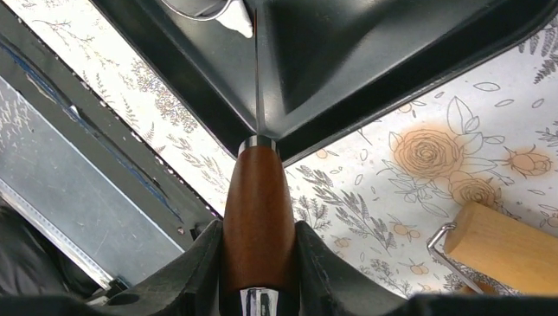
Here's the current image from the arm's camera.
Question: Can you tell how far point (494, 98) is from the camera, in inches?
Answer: From where the picture was taken, point (494, 98) is about 8.4 inches away.

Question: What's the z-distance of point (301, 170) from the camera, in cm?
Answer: The distance between the lens and point (301, 170) is 31.6 centimeters.

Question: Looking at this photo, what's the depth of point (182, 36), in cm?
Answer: Point (182, 36) lies at roughly 28.7 centimeters from the camera.

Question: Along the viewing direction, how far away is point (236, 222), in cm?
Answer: Along the camera's viewing axis, point (236, 222) is 12.5 centimeters out.

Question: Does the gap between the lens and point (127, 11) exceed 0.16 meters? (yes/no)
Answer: yes

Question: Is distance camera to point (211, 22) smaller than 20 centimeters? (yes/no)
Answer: no

